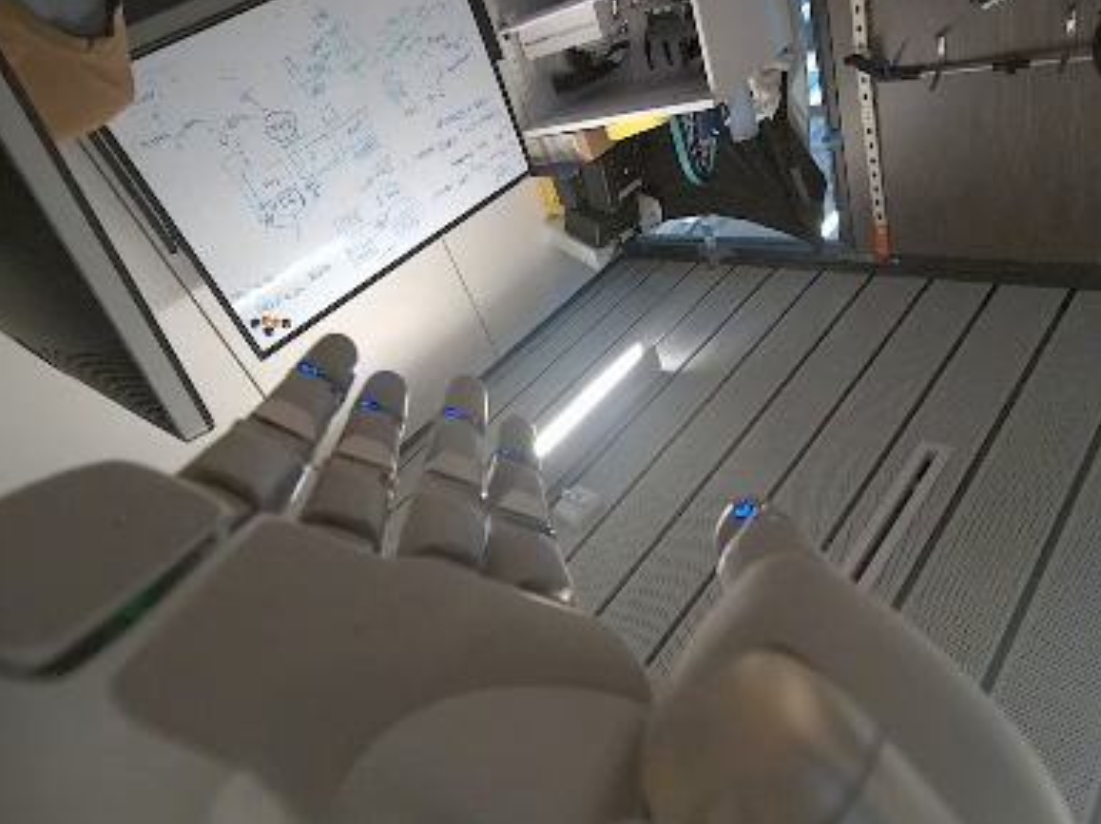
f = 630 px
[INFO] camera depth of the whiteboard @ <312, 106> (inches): 71.6
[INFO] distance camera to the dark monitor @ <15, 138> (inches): 15.6
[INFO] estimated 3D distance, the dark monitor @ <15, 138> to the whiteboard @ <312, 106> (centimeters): 161.0
